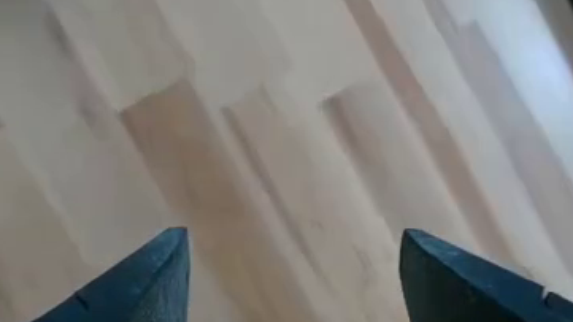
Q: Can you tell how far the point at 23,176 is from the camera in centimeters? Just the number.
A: 21.5
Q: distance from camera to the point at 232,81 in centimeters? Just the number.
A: 25.2
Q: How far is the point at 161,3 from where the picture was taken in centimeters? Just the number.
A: 24.2
